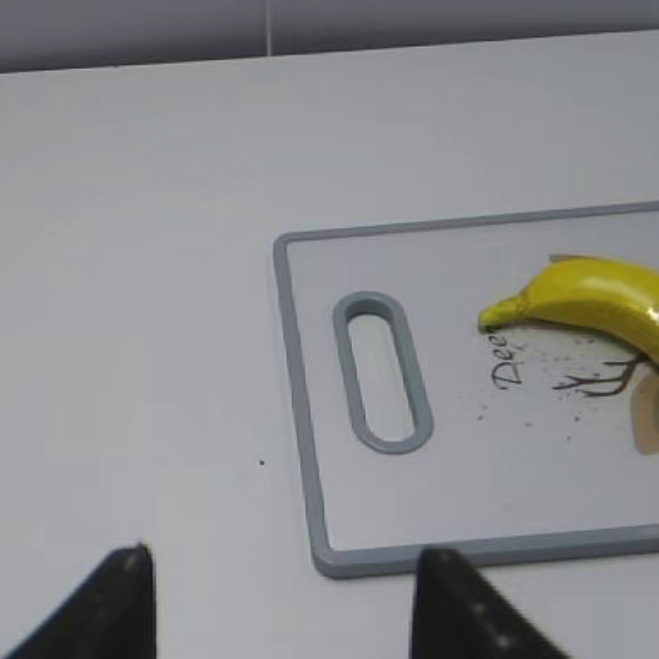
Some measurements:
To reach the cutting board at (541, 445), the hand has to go right.
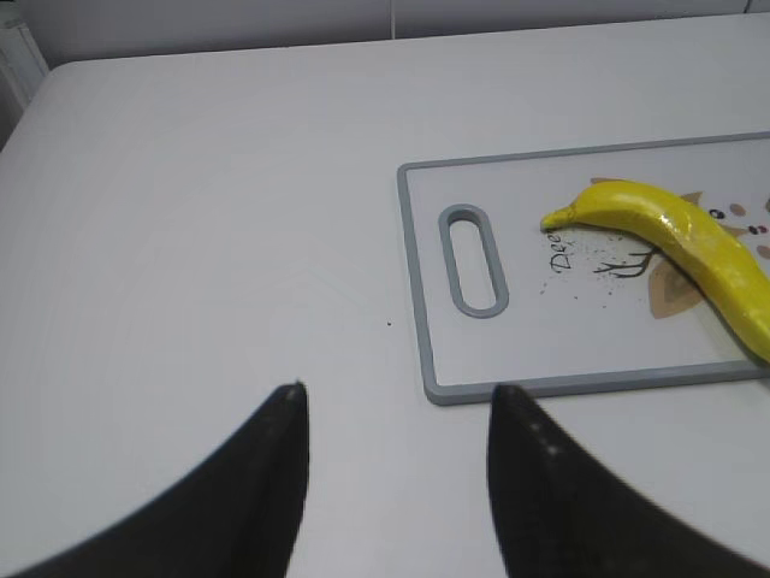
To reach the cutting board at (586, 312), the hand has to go right.
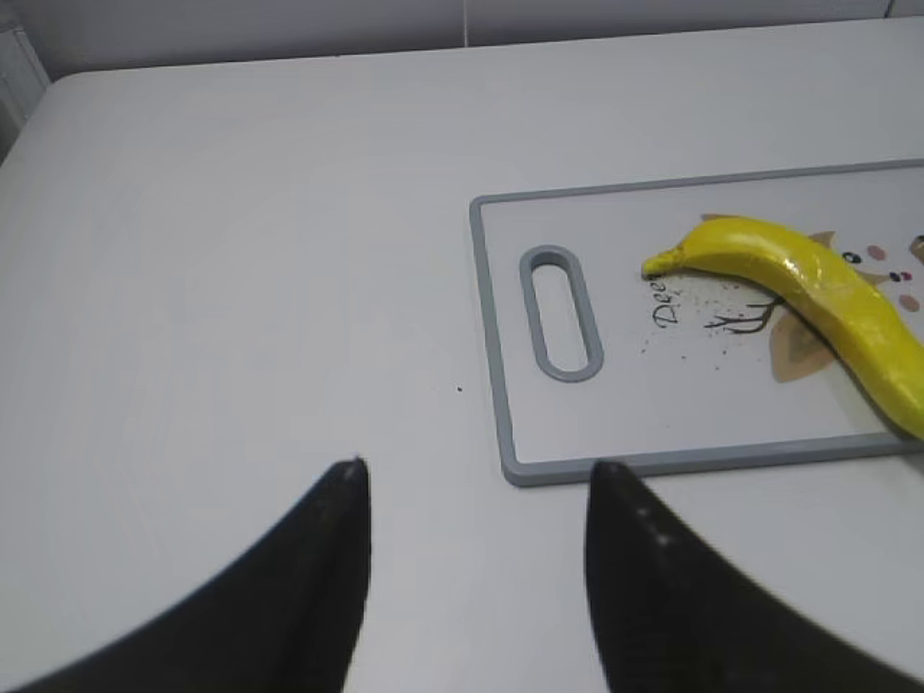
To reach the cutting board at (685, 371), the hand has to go right.
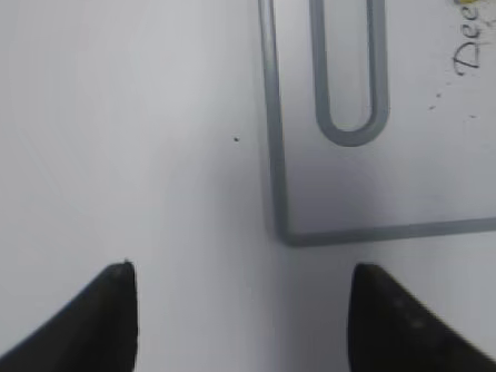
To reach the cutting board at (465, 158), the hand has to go right.
